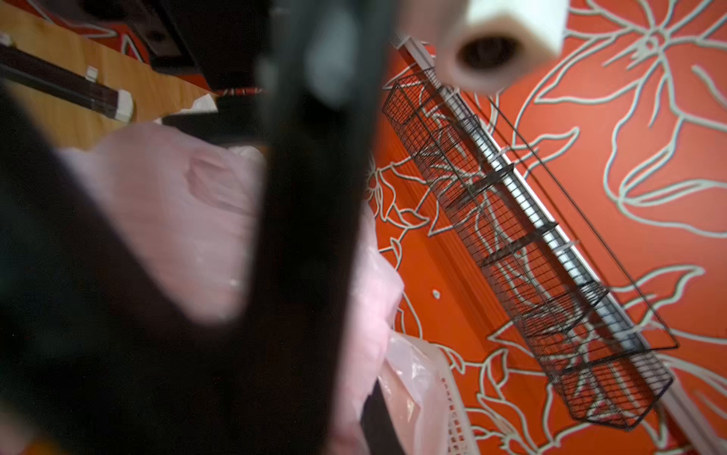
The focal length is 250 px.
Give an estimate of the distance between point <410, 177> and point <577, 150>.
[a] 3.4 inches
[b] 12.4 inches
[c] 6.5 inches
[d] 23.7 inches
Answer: b
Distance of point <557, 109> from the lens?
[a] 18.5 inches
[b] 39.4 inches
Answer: a
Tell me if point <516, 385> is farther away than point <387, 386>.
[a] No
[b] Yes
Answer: b
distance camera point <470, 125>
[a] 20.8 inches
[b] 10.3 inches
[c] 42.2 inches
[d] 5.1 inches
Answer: a
